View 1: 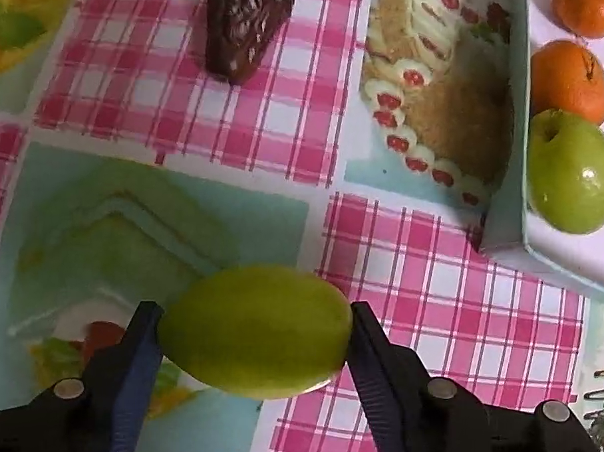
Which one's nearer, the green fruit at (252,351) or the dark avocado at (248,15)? the green fruit
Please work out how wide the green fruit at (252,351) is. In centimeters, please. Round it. 5 centimeters
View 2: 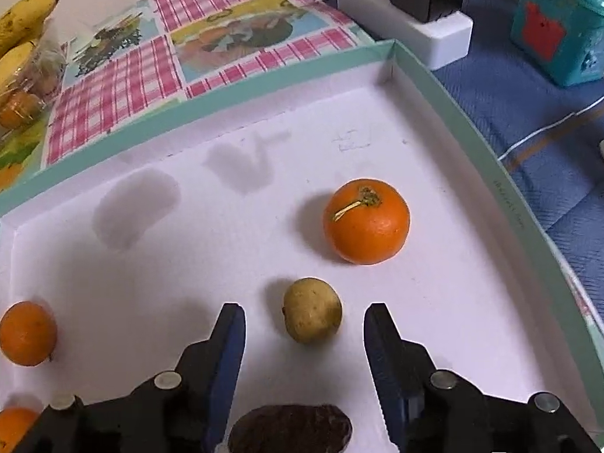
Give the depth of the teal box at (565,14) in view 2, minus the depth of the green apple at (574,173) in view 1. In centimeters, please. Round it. 6 centimeters
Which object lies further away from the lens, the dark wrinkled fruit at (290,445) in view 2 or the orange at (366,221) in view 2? the orange
